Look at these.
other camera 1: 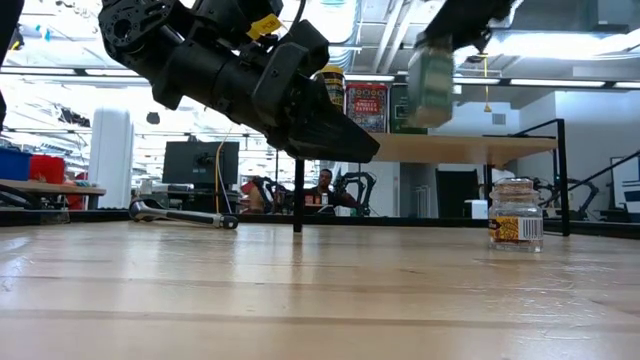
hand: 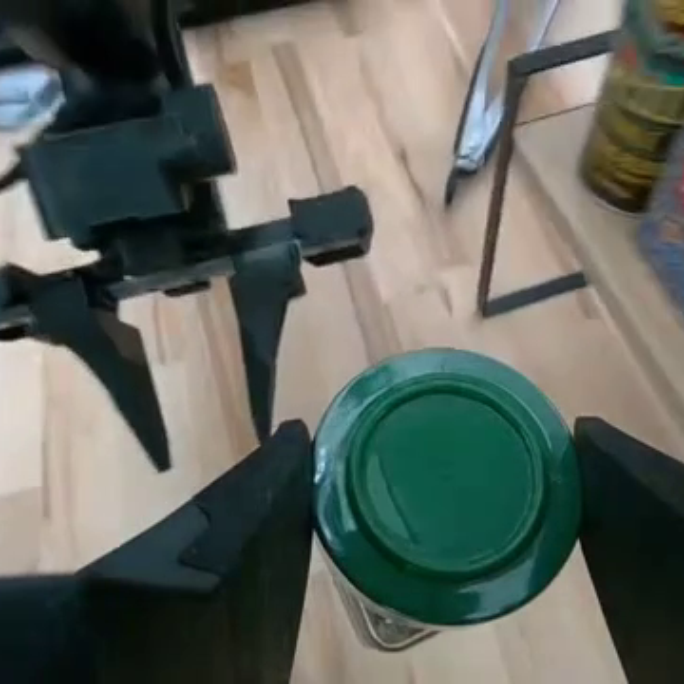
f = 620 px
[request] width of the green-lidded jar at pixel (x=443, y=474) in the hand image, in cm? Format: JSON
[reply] {"value_cm": 4.2}
